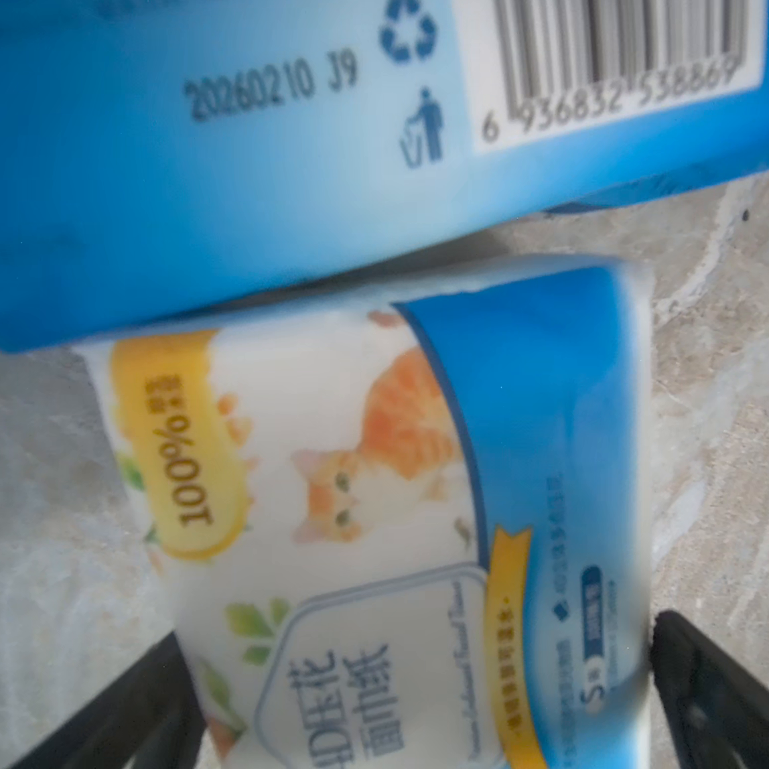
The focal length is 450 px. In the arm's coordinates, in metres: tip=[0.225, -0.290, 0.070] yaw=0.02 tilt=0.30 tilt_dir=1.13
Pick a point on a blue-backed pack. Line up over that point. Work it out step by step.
Blue-backed pack: at (167, 139)
Where the gripper would land: (438, 629)
Gap right in the picture ≈ -0.037 m
Gap up in the picture ≈ 0.086 m
Picture right, in the arm's axes = (cos(yaw), sin(yaw)) = (cos(0.02), sin(0.02)) = (1.000, 0.020)
Picture up, in the arm's axes = (-sin(yaw), cos(yaw)) = (-0.020, 1.000)
Move = gap right · picture right + gap up · picture up = -0.037 · (1.000, 0.020) + 0.086 · (-0.020, 1.000) = (-0.039, 0.085) m
New position = tip + move = (0.225, -0.290) + (-0.039, 0.085) = (0.186, -0.205) m
Distance to move = √((-0.039)² + 0.085²) = 0.094 m
Already lined up (within 0.02 m)? 0.094 ≥ 0.02, so no
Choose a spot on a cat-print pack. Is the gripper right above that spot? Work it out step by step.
Cat-print pack: at (377, 449)
Where the gripper would land: (438, 629)
Gap right in the picture ≈ -0.011 m
Gap up in the picture ≈ 0.044 m
Picture right, in the arm's axes = (cos(yaw), sin(yaw)) = (cos(0.02), sin(0.02)) = (1.000, 0.020)
Picture up, in the arm's axes = (-sin(yaw), cos(yaw)) = (-0.020, 1.000)
Move = gap right · picture right + gap up · picture up = -0.011 · (1.000, 0.020) + 0.044 · (-0.020, 1.000) = (-0.012, 0.044) m
New position = tip + move = (0.225, -0.290) + (-0.012, 0.044) = (0.213, -0.246) m
Distance to move = √((-0.012)² + 0.044²) = 0.046 m
Lined up (within 0.02 m)? 0.046 ≥ 0.02, so no
